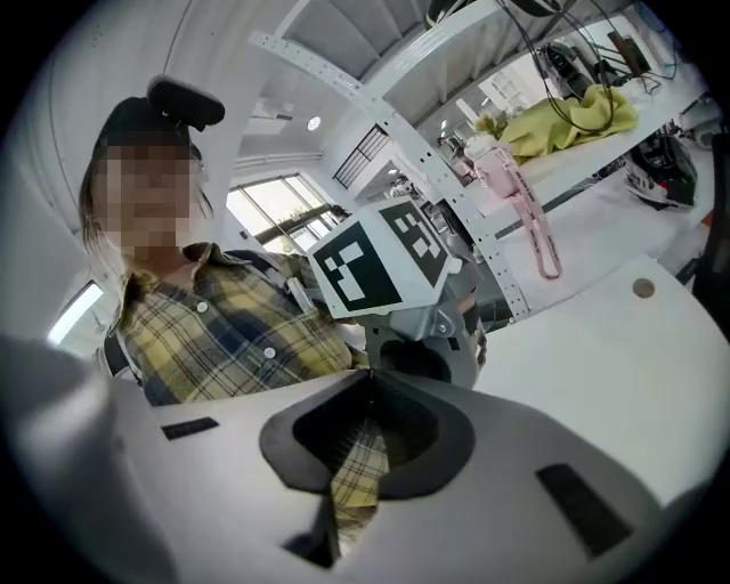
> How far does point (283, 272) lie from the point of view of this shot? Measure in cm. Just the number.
30.0
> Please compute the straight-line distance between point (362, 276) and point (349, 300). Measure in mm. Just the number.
25
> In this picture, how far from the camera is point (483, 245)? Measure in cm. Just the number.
39.3
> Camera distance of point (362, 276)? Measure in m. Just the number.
0.102
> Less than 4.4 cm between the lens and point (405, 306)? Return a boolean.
False
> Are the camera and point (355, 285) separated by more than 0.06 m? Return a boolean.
True
